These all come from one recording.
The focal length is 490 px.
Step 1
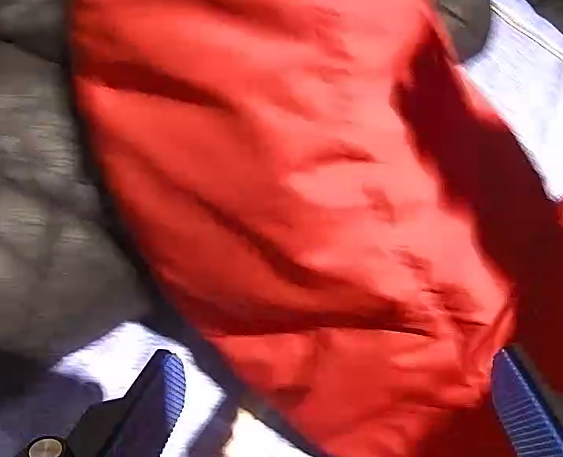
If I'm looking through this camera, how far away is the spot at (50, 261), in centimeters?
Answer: 20.9 cm
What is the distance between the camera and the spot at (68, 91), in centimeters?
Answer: 21.5 cm
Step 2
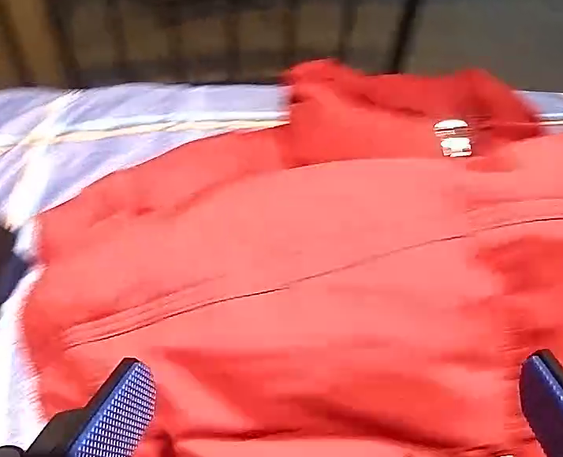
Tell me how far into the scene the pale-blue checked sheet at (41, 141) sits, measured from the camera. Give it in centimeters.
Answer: 45.0 cm
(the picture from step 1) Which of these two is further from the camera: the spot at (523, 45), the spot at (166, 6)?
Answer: the spot at (523, 45)
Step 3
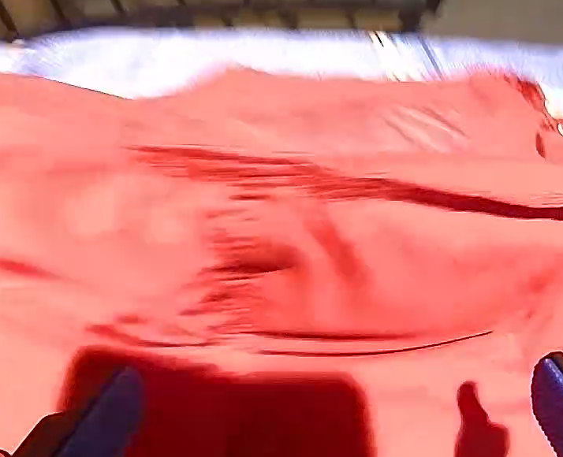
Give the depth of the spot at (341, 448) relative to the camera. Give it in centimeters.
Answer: 15.6 cm
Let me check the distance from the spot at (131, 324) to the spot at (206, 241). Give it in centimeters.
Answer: 4.3 cm
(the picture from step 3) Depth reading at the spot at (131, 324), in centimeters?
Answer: 17.7 cm
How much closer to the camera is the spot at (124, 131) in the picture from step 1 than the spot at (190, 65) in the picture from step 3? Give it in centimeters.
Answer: 13.6 cm
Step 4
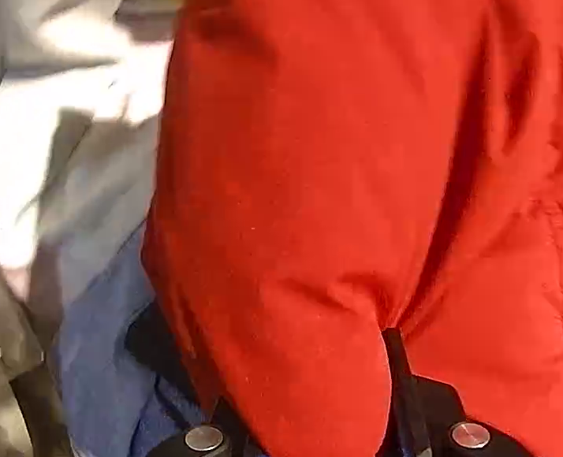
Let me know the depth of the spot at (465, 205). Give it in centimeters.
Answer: 11.8 cm
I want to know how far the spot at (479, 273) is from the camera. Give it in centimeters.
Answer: 12.0 cm
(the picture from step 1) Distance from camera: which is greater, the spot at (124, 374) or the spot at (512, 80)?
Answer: the spot at (512, 80)
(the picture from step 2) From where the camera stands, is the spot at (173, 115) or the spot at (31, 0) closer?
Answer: the spot at (173, 115)
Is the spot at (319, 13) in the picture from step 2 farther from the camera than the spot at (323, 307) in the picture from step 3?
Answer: yes
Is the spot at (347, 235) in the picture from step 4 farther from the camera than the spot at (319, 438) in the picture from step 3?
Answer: no
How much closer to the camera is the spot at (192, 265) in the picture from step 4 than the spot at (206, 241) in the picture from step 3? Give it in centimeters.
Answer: 8.6 cm
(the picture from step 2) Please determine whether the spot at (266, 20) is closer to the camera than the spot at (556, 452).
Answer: no
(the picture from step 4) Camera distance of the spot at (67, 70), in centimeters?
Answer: 33.0 cm
